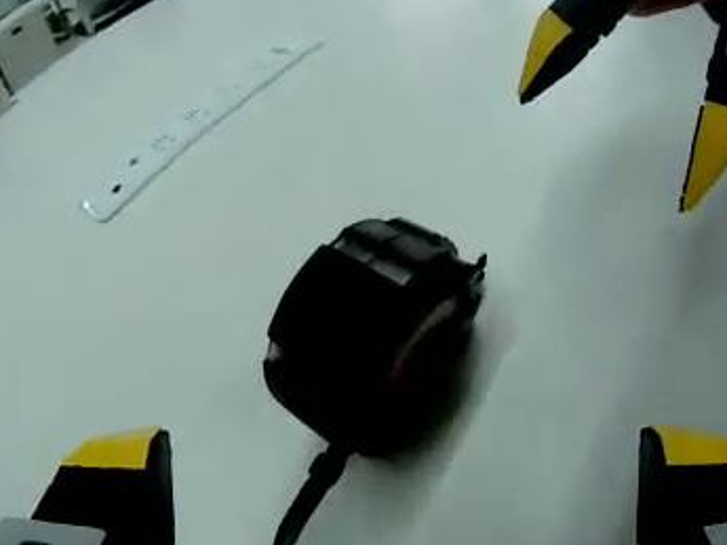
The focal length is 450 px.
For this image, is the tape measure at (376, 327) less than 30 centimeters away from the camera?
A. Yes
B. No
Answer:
A.
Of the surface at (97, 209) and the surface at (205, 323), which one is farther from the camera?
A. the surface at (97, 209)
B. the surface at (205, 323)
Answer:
A.
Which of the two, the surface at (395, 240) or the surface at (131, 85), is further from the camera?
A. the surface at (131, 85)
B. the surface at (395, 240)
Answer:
A.
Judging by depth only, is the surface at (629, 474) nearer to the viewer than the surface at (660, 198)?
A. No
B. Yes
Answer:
B.
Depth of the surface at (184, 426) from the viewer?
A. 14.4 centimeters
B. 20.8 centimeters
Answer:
B.
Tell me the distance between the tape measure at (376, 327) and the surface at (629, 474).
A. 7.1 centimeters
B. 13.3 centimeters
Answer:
B.
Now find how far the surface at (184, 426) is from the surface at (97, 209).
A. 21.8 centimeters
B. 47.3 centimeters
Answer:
A.
